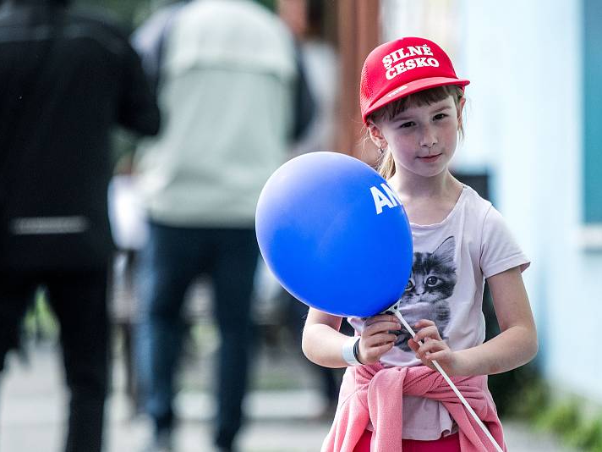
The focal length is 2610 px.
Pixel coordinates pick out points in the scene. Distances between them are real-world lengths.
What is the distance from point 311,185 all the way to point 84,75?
463 centimetres

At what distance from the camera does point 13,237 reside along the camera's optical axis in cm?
923

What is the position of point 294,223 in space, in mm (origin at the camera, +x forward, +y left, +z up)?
(4848, 12, 4)

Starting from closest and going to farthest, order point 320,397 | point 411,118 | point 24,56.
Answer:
point 411,118 → point 24,56 → point 320,397

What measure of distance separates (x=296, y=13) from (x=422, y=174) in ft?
68.1

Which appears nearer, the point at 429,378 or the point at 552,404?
the point at 429,378

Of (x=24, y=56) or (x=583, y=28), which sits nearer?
(x=24, y=56)

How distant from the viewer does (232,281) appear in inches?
448

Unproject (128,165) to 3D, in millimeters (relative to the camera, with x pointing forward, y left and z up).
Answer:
(37162, 2465, 862)

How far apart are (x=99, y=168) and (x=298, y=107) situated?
9.25 ft

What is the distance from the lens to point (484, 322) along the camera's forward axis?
17.3ft

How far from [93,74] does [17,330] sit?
3.16 feet

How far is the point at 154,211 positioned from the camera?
1142 centimetres

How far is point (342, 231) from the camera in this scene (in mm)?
4832

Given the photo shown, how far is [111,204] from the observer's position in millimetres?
10314

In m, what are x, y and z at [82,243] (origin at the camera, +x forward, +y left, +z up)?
(9.31, 0.78, -0.06)

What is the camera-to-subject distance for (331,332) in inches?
208

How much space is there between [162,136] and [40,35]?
2214mm

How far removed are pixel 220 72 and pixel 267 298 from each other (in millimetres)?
10353

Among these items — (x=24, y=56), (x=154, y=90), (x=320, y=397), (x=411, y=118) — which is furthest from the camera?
(x=320, y=397)

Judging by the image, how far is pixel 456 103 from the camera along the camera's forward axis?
5.15 metres

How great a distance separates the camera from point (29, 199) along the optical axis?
9.25 meters

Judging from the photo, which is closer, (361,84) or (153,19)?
(361,84)
